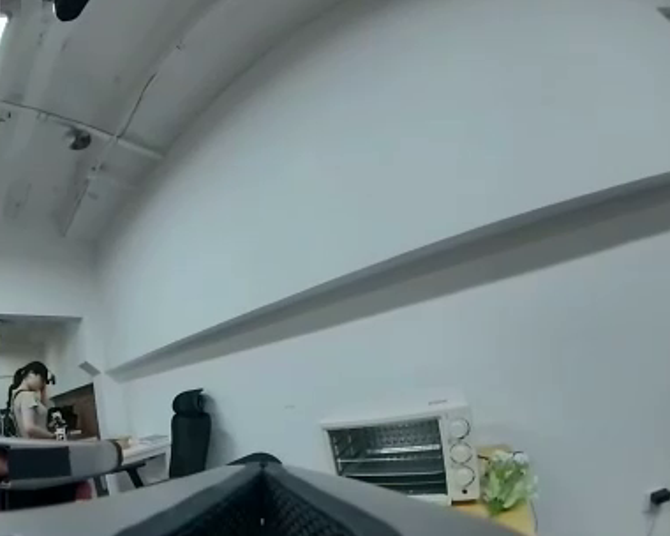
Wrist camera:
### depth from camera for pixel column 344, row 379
The camera is 1.14 metres from pixel column 344, row 379.

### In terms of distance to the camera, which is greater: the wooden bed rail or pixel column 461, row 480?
This photo doesn't show any wooden bed rail.

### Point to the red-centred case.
I can't tell, because I don't see any red-centred case.

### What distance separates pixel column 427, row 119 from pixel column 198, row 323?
~1.55 metres

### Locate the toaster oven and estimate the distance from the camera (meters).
column 401, row 454, 0.82 metres

